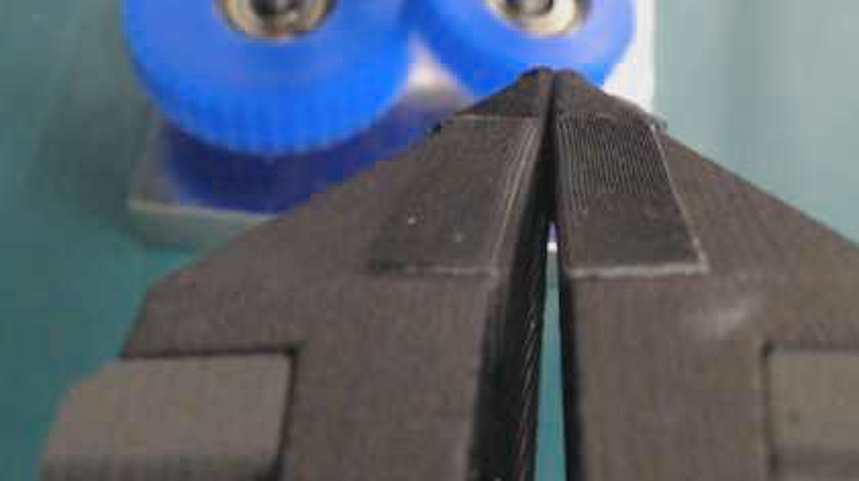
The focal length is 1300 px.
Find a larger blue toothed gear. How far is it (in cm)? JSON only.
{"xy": [251, 94], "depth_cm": 34.5}
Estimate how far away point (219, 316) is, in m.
0.09
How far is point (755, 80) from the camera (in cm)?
44.2
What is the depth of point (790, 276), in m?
0.09
